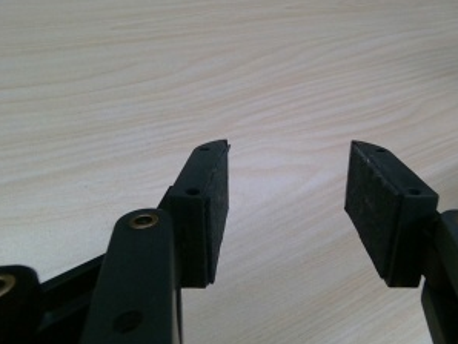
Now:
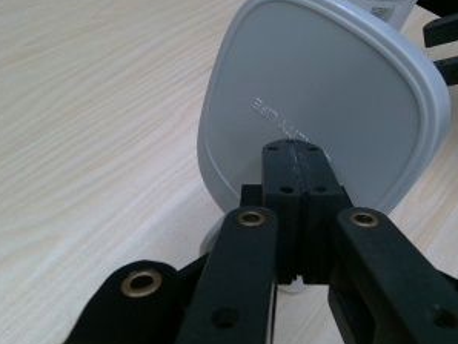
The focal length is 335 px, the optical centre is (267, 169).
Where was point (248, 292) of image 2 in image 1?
on the gripper
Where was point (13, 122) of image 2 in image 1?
[280, 63]
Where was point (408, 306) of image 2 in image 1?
on the gripper
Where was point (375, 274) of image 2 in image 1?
on the gripper
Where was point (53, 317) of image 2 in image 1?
[315, 232]
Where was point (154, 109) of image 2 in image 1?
[394, 93]
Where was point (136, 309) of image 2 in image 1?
on the gripper
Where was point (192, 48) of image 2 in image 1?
[424, 54]
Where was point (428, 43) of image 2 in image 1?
out of view
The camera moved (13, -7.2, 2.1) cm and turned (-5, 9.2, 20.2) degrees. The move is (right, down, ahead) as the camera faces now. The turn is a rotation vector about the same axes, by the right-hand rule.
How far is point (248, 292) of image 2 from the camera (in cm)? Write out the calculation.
In image 1: it moves with the camera, so can't triangulate
Depth by eye ≈ 5.6 cm
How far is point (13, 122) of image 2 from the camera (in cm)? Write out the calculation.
In image 1: (280, 63)
Lens distortion: small
Without the rotation = (280, 63) rotated by (5, -9.2, -20.2) degrees = (182, 40)
Disparity in x = 182 − 13 = 169 px
Pixels from centre = 182 − 267 = -85 px
Depth = (focal length × move right − pixels from centre × move ahead) ÷ disparity = (335 × 13 − (-85) × 2.1) ÷ 169 = (4355 − (-178.5)) ÷ 169 = 4533.5 ÷ 169 = 26.8 cm
